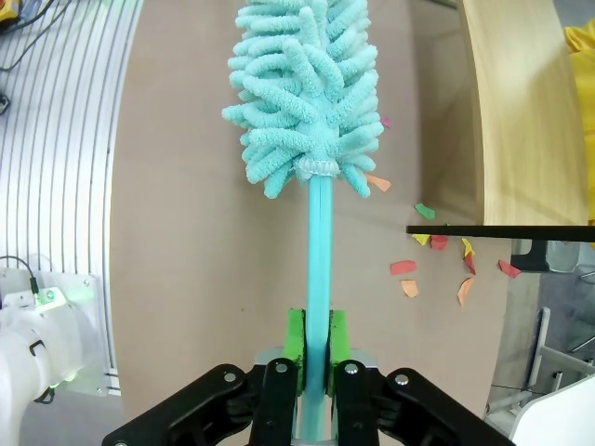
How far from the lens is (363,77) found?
130 mm

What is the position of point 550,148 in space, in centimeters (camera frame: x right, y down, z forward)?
(24.8, -8.1, 25.0)

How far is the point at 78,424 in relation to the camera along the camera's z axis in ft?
1.669

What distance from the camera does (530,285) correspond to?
123.5 centimetres

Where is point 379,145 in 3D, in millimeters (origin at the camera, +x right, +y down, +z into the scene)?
(111, -110, 408)

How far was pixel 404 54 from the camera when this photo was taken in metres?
0.406

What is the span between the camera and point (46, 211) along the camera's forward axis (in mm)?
536

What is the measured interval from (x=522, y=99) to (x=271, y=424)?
1.083 ft

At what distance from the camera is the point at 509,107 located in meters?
0.250

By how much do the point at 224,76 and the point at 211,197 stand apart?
160 millimetres

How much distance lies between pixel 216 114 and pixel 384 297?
1.031 feet

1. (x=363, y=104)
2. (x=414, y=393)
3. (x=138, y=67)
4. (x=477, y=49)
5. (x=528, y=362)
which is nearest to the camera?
(x=414, y=393)

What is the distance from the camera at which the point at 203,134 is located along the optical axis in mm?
408

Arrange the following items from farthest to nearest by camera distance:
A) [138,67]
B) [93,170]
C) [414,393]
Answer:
[93,170]
[138,67]
[414,393]

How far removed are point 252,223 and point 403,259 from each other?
0.633ft

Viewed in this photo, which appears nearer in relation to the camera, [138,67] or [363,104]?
[363,104]

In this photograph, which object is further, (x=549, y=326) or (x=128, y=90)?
(x=549, y=326)

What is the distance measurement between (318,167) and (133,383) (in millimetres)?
440

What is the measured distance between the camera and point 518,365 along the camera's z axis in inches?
48.91

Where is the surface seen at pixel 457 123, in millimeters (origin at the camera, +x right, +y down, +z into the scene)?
(227, -150, 409)

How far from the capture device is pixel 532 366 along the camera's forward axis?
1.244 metres

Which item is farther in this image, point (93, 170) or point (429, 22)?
point (93, 170)

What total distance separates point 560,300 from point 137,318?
1723mm
